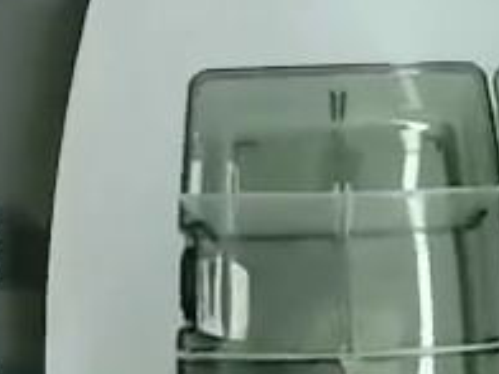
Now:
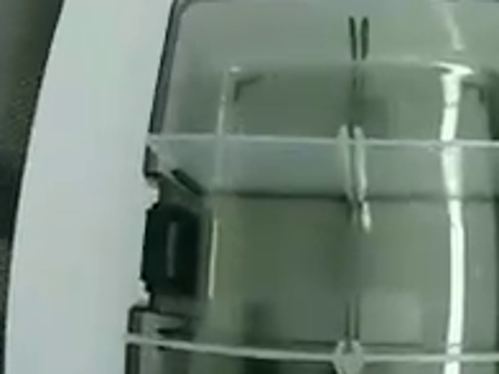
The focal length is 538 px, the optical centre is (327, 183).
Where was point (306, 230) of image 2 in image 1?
[304, 262]
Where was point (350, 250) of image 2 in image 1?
[340, 276]
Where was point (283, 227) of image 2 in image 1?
[285, 262]
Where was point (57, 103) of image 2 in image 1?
[79, 164]
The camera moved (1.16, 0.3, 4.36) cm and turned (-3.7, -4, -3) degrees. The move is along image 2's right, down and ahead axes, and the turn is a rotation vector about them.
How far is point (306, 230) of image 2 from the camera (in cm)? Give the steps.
Match in image 1: (304, 262)
Lens distortion: small
With the camera's turn undone = (304, 262) rotated by (3.7, 4, 3) degrees = (338, 226)
Shift in x = 338 - 306 = 32 px
Pixels from centre = 338 - 327 = 11 px
Depth = (focal length * move right - pixels from centre * move ahead) / shift = (538 * 1.16 - 11 * 4.36) / 32 = (624.08 - 47.96) / 32 = 576.12 / 32 = 18.0 cm
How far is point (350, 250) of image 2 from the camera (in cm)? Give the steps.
Match in image 1: (340, 276)
Lens distortion: small
With the camera's turn undone = (340, 276) rotated by (3.7, 4, 3) degrees = (373, 242)
Shift in x = 373 - 350 = 23 px
Pixels from centre = 373 - 327 = 46 px
Depth = (focal length * move right - pixels from centre * move ahead) / shift = (538 * 1.16 - 46 * 4.36) / 23 = (624.08 - 200.56) / 23 = 423.52 / 23 = 18.4 cm
